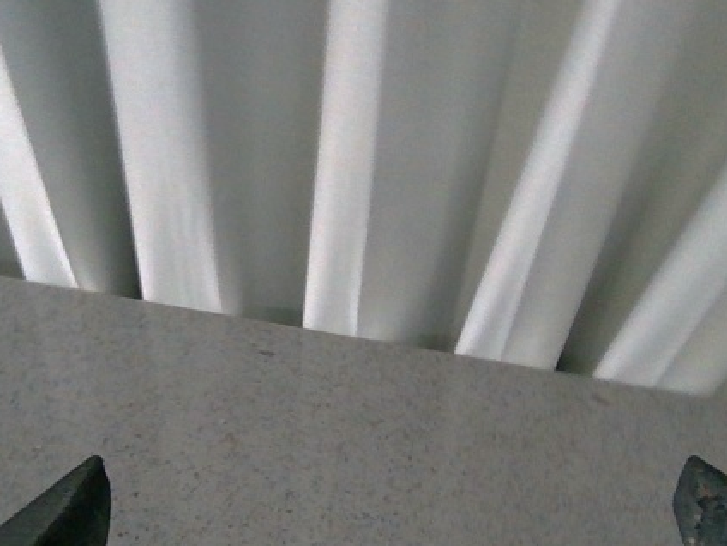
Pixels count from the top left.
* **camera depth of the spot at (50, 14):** 493 millimetres.
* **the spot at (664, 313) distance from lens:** 537 millimetres.
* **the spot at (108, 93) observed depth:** 552 millimetres.
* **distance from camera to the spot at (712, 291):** 515 millimetres.
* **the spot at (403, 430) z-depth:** 529 millimetres.
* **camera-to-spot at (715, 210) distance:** 478 millimetres.
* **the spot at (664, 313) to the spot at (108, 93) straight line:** 469 millimetres.
